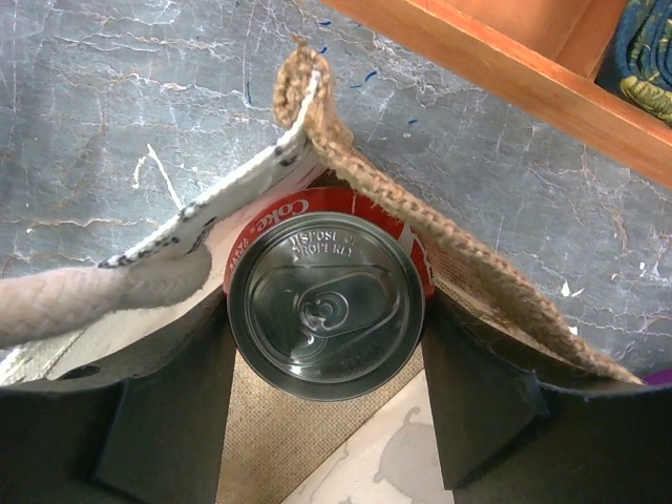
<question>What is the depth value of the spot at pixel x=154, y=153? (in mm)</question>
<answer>219 mm</answer>
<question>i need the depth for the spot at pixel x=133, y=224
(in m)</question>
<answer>0.226 m</answer>
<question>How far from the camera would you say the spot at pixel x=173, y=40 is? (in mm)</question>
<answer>208 mm</answer>
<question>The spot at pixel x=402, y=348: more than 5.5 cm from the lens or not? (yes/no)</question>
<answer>Yes</answer>
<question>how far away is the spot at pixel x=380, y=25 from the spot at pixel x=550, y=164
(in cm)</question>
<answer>11.2 cm</answer>
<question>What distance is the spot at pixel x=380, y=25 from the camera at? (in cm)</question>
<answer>19.6 cm</answer>
